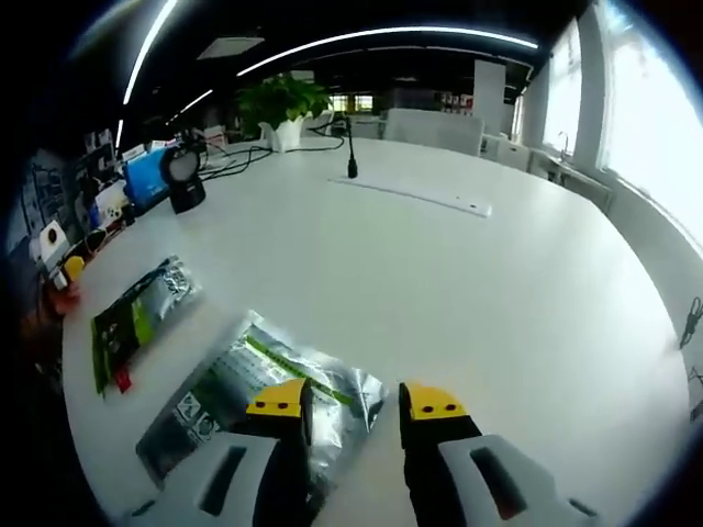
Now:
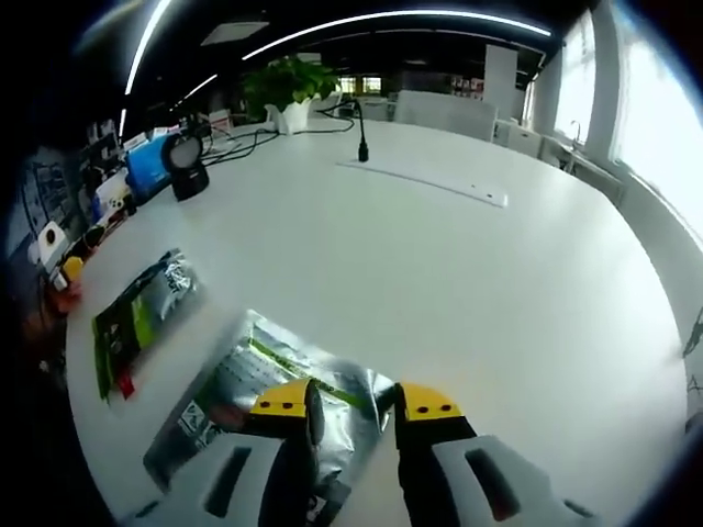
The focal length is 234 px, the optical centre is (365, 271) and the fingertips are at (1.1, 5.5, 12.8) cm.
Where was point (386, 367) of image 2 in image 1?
[376, 366]
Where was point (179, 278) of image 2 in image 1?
[178, 282]
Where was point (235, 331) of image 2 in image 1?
[233, 329]
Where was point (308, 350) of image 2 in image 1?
[302, 349]
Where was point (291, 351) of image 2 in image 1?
[286, 350]
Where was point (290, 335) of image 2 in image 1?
[285, 334]
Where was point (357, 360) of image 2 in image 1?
[348, 359]
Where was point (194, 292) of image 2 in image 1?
[193, 294]
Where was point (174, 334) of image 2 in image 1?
[171, 334]
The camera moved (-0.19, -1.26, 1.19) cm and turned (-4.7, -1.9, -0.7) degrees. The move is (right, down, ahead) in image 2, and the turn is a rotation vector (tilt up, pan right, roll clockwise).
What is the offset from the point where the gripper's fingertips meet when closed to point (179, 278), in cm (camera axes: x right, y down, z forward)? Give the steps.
In image 1: (178, 282)
Lens distortion: large, but it mostly cancels out here
With the camera's turn undone = (178, 282) rotated by (4.7, 1.9, 0.7) degrees = (190, 261)
Disparity in y = 261 - 278 = -17 px
Pixels from centre = 261 - 271 = -10 px
Depth = (focal length * move down - pixels from centre * move ahead) / disparity = (234 * (-1.26) - (-10) * 1.19) / (-17) = (-294.84 - (-11.9)) / (-17) = -282.94 / (-17) = 16.6 cm
Right of the camera: about -17.3 cm
Down from the camera: about 0.7 cm
Offset = (right, down, depth) - fingertips = (-17.3, 0.7, 16.6) - (1.1, 5.5, 12.8) = (-18.4, -4.8, 3.8) cm
Is that point where the fingertips would close? no
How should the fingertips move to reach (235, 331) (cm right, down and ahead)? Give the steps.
In image 1: (233, 329)
Lens distortion: large, but it mostly cancels out here
With the camera's turn undone = (233, 329) rotated by (4.7, 1.9, 0.7) degrees = (245, 307)
Disparity in y = 307 - 331 = -24 px
Pixels from centre = 307 - 271 = 36 px
Depth = (focal length * move down - pixels from centre * move ahead) / disparity = (234 * (-1.26) - 36 * 1.19) / (-24) = (-294.84 - 42.84) / (-24) = -337.68 / (-24) = 14.1 cm
Right of the camera: about -9.1 cm
Down from the camera: about 4.2 cm
Offset = (right, down, depth) - fingertips = (-9.1, 4.2, 14.1) - (1.1, 5.5, 12.8) = (-10.2, -1.3, 1.3) cm
Is that point where the fingertips would close? no
